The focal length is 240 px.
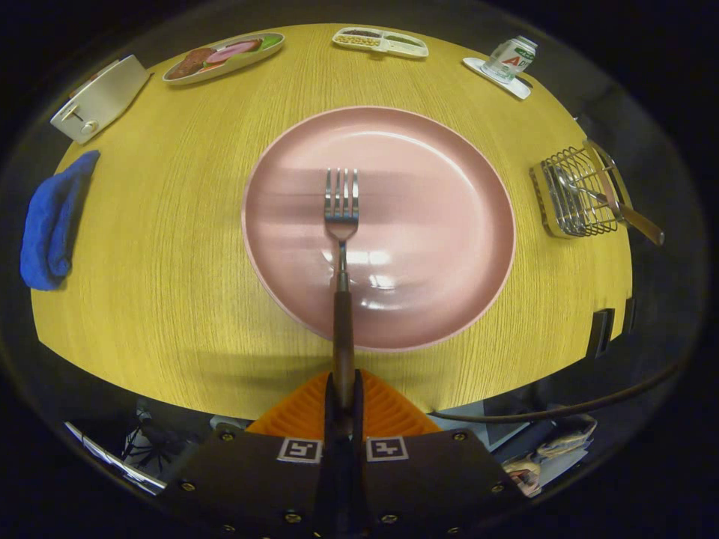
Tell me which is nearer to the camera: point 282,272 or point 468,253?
point 282,272

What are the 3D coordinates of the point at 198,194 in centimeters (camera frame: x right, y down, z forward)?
(-13.5, -7.4, 16.1)

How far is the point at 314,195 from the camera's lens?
167 mm

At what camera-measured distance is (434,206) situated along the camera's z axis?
0.596 ft

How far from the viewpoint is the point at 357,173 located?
0.568 feet

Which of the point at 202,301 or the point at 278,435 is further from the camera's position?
the point at 202,301

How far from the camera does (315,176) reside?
16.7 centimetres

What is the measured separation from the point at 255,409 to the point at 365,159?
24.9cm

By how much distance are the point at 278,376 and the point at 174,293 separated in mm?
112

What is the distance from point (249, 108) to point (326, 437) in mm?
309

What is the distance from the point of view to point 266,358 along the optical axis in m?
0.16

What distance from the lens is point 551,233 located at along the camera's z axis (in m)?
0.21

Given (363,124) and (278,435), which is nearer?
(278,435)

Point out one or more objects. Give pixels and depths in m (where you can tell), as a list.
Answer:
- fork [342, 217]: 0.165 m
- spoon [618, 208]
- white toaster [99, 99]
- white coaster [521, 88]
- pink plate [462, 188]: 0.185 m
- divided dish [380, 41]

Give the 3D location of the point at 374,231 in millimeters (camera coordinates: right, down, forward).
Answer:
(11, -31, 173)

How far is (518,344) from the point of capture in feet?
0.62

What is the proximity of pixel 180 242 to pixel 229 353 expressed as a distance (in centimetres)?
11.0

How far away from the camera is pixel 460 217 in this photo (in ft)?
0.60
